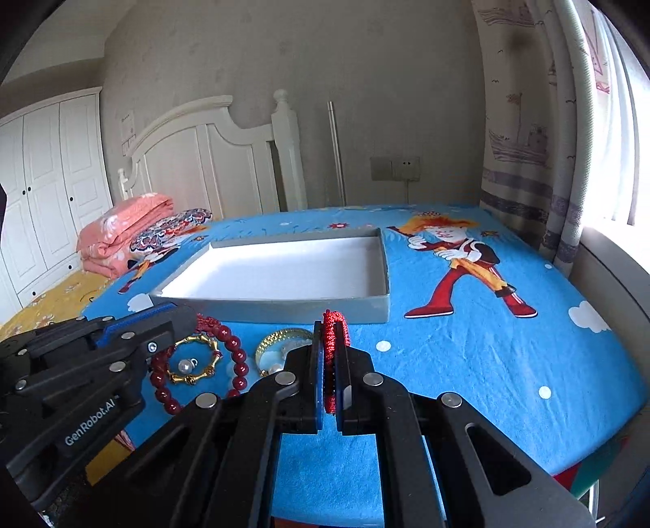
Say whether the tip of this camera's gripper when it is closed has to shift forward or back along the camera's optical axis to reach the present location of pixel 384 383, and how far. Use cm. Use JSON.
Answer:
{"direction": "back", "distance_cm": 5.5}

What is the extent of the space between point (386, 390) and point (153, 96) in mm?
1788

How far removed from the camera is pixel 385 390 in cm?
7.1

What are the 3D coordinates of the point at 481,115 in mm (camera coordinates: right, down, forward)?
(522, -516, 608)

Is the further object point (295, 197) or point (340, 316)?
point (295, 197)

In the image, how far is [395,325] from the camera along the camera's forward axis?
22.4 centimetres

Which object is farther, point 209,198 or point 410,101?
point 209,198

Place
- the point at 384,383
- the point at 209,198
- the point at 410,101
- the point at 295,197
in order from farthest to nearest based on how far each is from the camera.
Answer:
the point at 209,198 > the point at 295,197 > the point at 410,101 > the point at 384,383

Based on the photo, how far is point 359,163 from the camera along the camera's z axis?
850mm

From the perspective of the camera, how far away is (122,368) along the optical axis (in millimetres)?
61

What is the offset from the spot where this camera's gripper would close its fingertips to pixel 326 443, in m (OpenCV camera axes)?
(-0.001, 0.075, 0.003)

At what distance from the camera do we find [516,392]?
0.129 m

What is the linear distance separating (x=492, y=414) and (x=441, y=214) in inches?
17.87

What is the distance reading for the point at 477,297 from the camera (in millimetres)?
239

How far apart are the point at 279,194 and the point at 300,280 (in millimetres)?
765

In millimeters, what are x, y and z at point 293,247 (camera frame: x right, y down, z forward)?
(-52, -32, 383)

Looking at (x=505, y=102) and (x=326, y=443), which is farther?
(x=505, y=102)

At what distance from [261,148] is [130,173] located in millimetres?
1282

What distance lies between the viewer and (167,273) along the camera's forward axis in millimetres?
399

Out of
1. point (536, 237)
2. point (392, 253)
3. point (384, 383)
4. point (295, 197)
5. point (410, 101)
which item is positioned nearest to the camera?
point (384, 383)

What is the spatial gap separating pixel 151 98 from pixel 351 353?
5.854 ft

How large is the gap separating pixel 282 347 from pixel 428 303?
0.153 metres

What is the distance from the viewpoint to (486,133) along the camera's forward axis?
481 millimetres

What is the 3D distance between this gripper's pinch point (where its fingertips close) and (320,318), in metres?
0.107

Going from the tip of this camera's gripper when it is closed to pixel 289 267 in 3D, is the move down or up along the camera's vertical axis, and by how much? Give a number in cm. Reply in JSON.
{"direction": "up", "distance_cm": 3.9}

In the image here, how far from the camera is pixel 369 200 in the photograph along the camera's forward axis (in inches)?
35.46

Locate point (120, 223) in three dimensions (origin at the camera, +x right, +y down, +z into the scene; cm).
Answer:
(-99.3, -21.5, 88.6)
